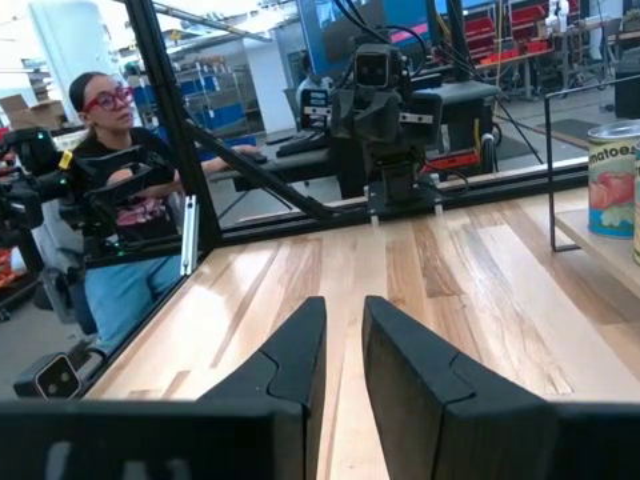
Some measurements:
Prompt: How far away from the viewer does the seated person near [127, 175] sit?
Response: 90.5 centimetres

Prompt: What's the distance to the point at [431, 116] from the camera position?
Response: 54.7 centimetres

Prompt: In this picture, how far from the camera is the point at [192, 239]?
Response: 76.8 centimetres

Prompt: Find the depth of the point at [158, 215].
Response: 91.8 centimetres

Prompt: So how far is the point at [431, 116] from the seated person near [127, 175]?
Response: 65.4 centimetres

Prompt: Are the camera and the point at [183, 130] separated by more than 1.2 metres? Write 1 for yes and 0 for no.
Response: 0

